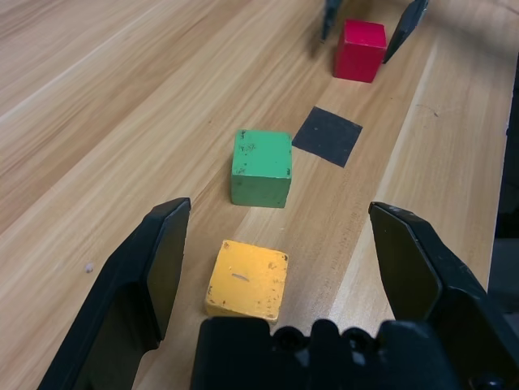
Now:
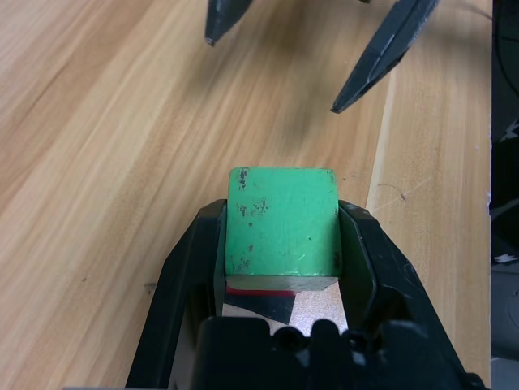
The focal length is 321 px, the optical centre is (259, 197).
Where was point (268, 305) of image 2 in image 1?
[329, 155]
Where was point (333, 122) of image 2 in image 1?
[385, 68]
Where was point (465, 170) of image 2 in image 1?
[488, 106]
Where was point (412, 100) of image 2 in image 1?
[449, 61]
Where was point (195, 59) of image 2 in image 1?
[289, 22]
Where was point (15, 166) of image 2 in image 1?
[168, 63]
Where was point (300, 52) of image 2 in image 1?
hidden
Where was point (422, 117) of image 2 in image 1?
[456, 72]
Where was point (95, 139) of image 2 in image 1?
[219, 55]
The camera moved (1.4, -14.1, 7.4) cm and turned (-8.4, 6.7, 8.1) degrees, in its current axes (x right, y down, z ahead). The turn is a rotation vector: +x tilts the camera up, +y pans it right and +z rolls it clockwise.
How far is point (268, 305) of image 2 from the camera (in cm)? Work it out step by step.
Match in image 1: (329, 155)
Lens distortion: small
Corrected for the turn = (329, 155) rotated by (8.4, -6.7, -8.1) degrees = (282, 100)
Parallax in y = 100 - 305 = -205 px
Pixels from centre = 100 - 197 = -97 px
Depth = (focal length * move down - pixels from centre * move ahead) / parallax = (321 * (-14.1) - (-97) * 7.4) / (-205) = (-4526.1 - (-717.8)) / (-205) = -3808.3 / (-205) = 18.6 cm
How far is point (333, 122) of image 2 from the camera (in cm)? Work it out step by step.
Match in image 1: (385, 68)
Lens distortion: small
Corrected for the turn = (385, 68) rotated by (8.4, -6.7, -8.1) degrees = (328, 1)
Parallax in y = 1 - 122 = -121 px
Pixels from centre = 1 - 197 = -196 px
Depth = (focal length * move down - pixels from centre * move ahead) / parallax = (321 * (-14.1) - (-196) * 7.4) / (-121) = (-4526.1 - (-1450.4)) / (-121) = -3075.7 / (-121) = 25.4 cm
